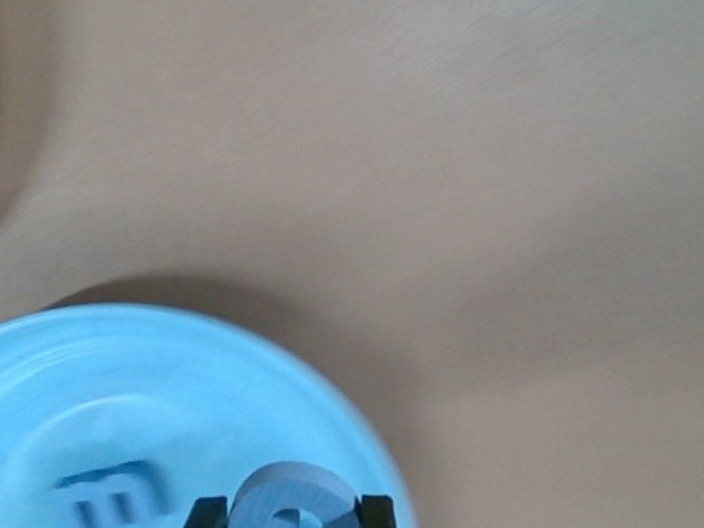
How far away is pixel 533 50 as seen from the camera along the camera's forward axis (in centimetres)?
22.5

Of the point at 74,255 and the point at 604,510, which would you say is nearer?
the point at 74,255

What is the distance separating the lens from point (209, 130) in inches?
8.87

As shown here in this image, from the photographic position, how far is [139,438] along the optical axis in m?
0.238

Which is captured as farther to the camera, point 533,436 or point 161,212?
point 533,436

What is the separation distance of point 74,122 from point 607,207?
0.612 ft

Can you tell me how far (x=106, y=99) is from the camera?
0.222m

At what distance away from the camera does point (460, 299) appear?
0.239m

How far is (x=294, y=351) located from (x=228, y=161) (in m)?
0.072

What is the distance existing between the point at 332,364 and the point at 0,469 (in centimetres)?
12.9

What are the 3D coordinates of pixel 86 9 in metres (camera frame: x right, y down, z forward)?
(-0.087, -0.083, 0.217)

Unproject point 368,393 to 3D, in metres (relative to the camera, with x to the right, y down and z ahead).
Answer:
(0.006, 0.048, 0.245)

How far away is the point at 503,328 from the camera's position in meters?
0.242

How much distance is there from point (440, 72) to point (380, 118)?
0.98 inches

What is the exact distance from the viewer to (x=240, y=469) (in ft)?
0.793

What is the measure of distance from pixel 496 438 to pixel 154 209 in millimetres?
151

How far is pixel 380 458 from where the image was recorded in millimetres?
222

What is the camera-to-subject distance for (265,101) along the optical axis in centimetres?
22.4

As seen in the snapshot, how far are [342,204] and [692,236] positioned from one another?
0.125 m

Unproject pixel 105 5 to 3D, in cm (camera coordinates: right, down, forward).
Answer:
(-8.1, -8.4, 21.7)

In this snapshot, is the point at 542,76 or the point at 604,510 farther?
the point at 604,510
